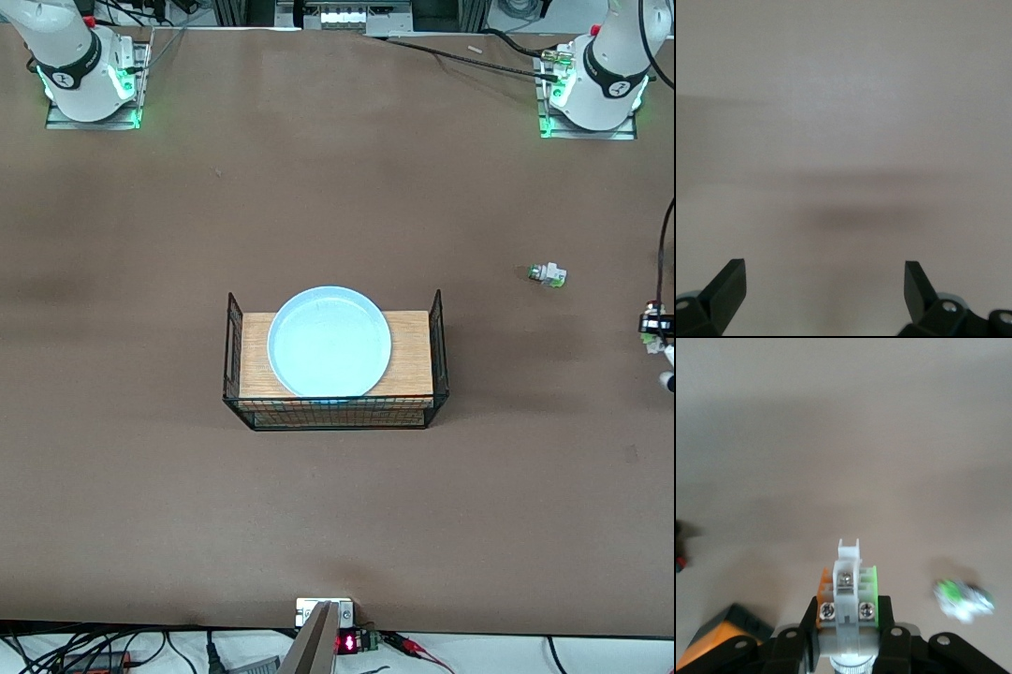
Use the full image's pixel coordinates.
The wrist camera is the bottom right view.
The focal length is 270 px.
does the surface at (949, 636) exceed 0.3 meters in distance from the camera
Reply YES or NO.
NO
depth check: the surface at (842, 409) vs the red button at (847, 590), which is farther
My answer is the surface at (842, 409).
